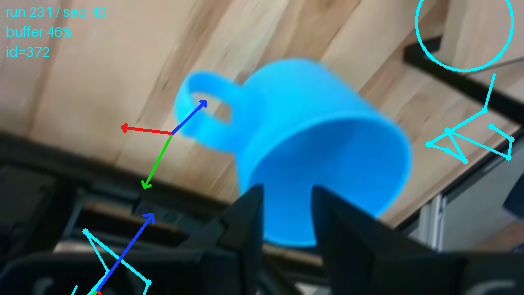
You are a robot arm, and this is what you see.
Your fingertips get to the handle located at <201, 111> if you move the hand 37 mm left, 32 mm up and 15 mm forward.
